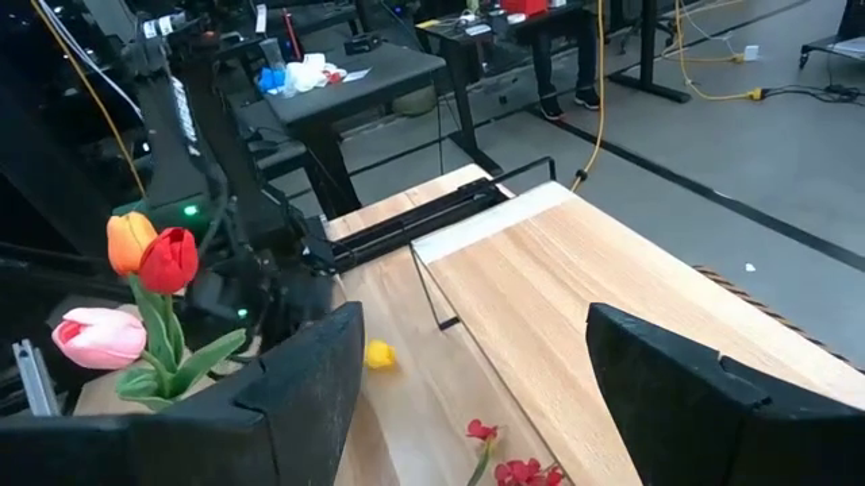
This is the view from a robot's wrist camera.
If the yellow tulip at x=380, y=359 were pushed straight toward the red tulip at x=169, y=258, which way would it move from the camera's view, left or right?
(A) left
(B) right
(A)
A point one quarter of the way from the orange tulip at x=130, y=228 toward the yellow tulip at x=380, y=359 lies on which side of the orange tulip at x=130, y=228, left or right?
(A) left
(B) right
(B)
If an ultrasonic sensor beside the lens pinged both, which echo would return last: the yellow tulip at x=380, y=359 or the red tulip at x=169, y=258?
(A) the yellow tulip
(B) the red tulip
(A)
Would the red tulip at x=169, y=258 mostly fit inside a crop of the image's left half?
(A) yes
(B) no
(A)
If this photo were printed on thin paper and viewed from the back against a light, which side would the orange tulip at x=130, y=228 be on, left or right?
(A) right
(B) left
(A)
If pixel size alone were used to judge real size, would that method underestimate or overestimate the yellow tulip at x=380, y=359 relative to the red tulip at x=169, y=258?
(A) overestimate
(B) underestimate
(B)
